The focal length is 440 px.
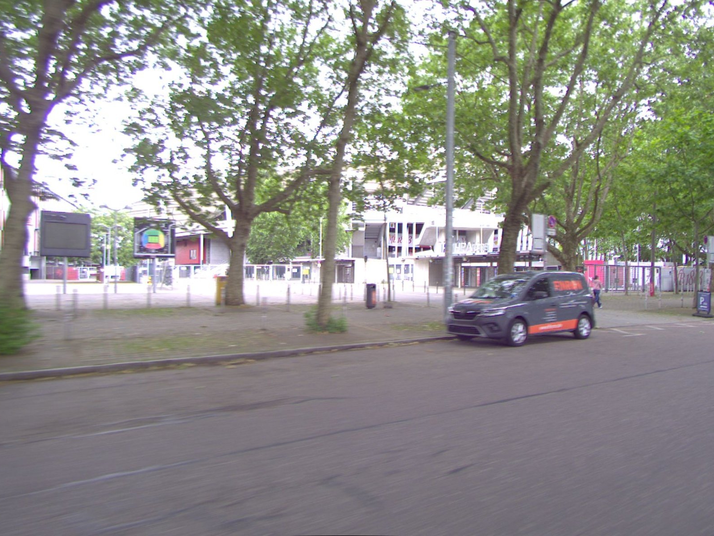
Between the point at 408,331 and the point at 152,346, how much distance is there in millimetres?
6462

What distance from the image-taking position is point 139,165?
2359cm

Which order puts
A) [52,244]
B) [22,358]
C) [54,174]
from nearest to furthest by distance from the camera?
[22,358] → [54,174] → [52,244]

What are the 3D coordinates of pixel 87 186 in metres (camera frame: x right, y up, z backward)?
(-9.97, 2.90, -16.04)

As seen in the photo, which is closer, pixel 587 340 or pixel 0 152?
pixel 587 340

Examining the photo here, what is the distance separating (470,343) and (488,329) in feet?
1.85

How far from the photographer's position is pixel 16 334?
27.2 ft

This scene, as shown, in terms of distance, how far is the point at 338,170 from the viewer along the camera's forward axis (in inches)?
473

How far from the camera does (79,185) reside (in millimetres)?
15910

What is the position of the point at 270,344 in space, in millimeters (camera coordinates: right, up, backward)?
(-1924, -1627, -9687)

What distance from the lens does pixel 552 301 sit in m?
11.1

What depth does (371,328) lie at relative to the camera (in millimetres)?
12382

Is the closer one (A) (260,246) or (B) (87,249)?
(B) (87,249)

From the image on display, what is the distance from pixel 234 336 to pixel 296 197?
1092cm

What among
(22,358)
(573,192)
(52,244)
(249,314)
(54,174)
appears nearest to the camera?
(22,358)

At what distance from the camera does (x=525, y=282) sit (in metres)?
10.8

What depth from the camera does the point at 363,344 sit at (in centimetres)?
1035

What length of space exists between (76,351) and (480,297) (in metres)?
8.85

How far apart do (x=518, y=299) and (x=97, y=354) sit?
9191 millimetres

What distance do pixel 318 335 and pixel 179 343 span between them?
3260 mm

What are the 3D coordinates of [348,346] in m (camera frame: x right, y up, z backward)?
(-0.20, -1.74, -10.14)

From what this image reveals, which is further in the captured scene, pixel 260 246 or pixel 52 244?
pixel 260 246

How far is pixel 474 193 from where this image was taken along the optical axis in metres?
32.0
